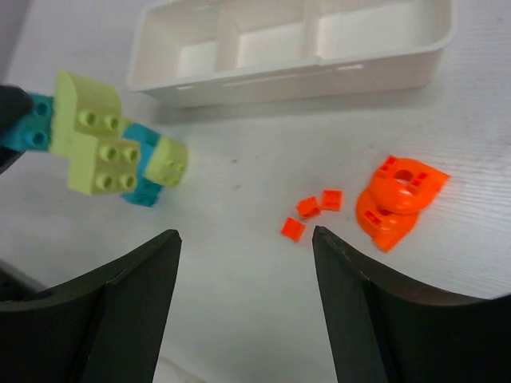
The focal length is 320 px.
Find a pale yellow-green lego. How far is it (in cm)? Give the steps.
Pixel: (104, 163)
Opposite edges: (100, 193), (107, 136)
Apparent size = √((107 − 100)² + (193 − 136)²) = 57 px
True size ≈ 3.0 cm
Distance = focal length × true size ÷ apparent size = 320 × 3.0 ÷ 57 = 16.8 cm
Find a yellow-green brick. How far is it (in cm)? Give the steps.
Pixel: (165, 169)
Opposite edges: (158, 183), (178, 142)
Apparent size = √((178 − 158)² + (183 − 142)²) = 46 px
True size ≈ 4.8 cm
Distance = focal length × true size ÷ apparent size = 320 × 4.8 ÷ 46 = 33.4 cm
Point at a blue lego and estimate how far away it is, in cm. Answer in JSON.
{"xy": [30, 133], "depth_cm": 16.3}
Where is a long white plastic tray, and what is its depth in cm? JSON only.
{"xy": [204, 52], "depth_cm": 35.5}
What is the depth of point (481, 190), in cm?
22.1
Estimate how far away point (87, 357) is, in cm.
6.9
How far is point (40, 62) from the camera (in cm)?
52.4
